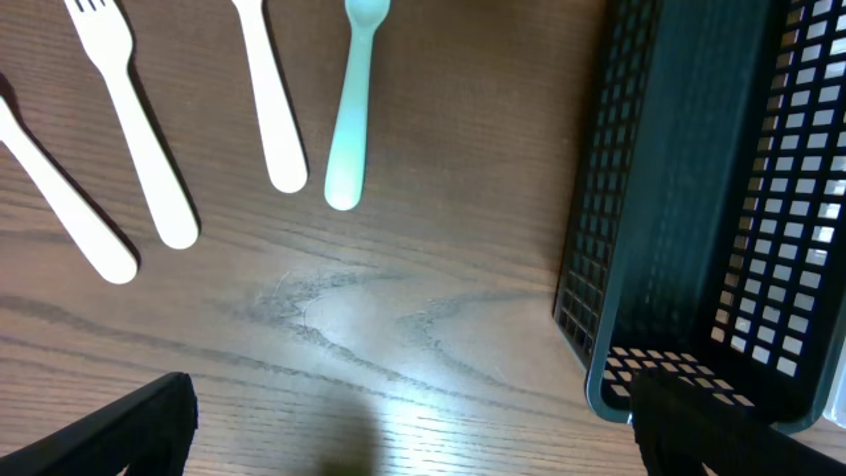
How far from the tips of my gripper is the black basket seen at x=701, y=288? Give it in centimetres. about 27.3 centimeters
Is the fork seen at x=98, y=19 beyond where the jaws end up after a 30 centimeters advance along their pointing direction? (yes/no) no
How far must the arm move sideways so the gripper is aligned with the fork seen at x=98, y=19? Give it in centimetres. left: 18.1 centimeters
Do the fingers need to come up or go down in the wrist cam's view to aim at the fork seen at x=98, y=19? up
